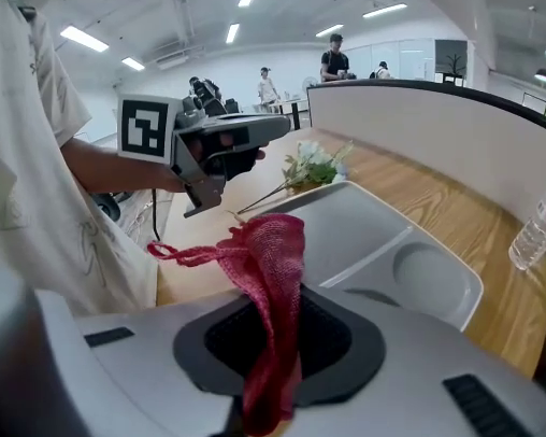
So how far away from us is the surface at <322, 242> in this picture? 0.192m
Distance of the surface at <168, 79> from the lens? 3.328m
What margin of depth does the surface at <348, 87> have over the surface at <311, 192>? 0.264m
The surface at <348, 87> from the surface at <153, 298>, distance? 0.926m
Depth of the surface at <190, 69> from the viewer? 3.367m
